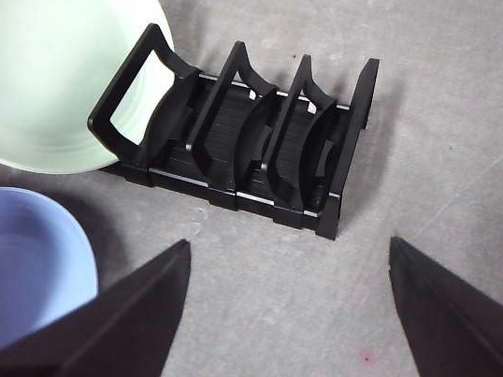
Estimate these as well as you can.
(1) In 3D, how far are the fingertips from the green plate at (47, 50)?
a) 30.4 centimetres
b) 43.5 centimetres
Solution: a) 30.4 centimetres
(2) how much further does the gripper need to advance to be level with the black rack at (253, 148)
a) 5.7 centimetres
b) 45.9 centimetres
c) 22.9 centimetres
d) 11.4 centimetres
Solution: c) 22.9 centimetres
(3) How far to the left or right of where the gripper is pointing is the black rack at (253, 148)?
a) left by 2.9 centimetres
b) right by 2.9 centimetres
Solution: a) left by 2.9 centimetres
